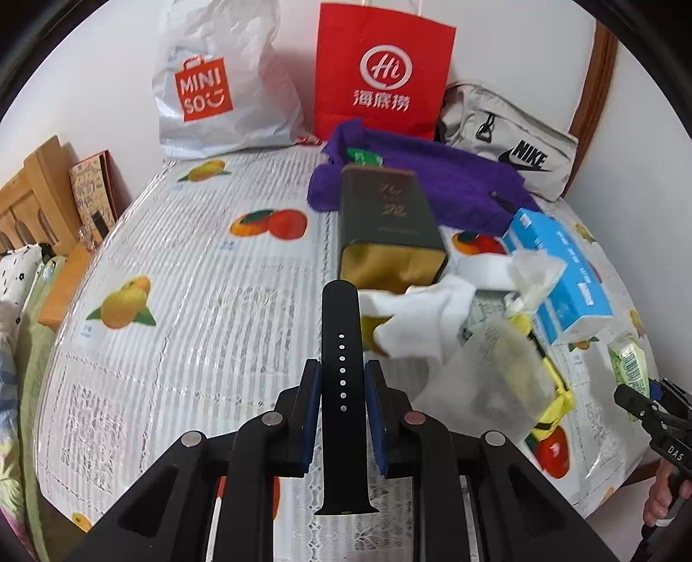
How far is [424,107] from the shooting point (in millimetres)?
365

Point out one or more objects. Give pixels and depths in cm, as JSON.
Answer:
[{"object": "tabletop", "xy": [182, 329], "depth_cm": 18.6}, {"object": "black watch strap", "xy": [342, 346], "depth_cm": 12.8}]

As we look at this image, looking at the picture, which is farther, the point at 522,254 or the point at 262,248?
the point at 262,248

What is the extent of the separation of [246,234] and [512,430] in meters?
0.291

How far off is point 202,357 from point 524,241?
34.6cm

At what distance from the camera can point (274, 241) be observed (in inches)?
9.89

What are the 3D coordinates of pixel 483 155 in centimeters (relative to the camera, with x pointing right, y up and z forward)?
(27.2, 27.8, 40.2)

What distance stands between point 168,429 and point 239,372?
70 millimetres

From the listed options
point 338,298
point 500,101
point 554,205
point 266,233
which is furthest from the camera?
point 554,205

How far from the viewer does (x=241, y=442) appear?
0.063m

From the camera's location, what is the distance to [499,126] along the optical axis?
13.90 inches

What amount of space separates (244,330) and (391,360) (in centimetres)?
11.2

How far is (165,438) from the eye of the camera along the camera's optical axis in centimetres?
13.5

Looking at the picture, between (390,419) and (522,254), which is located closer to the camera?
(390,419)

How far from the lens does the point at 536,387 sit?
0.148 metres

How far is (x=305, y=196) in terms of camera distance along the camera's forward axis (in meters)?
0.301

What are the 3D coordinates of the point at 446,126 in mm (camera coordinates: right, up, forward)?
(203, 335, 402)

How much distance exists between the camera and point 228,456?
0.209ft
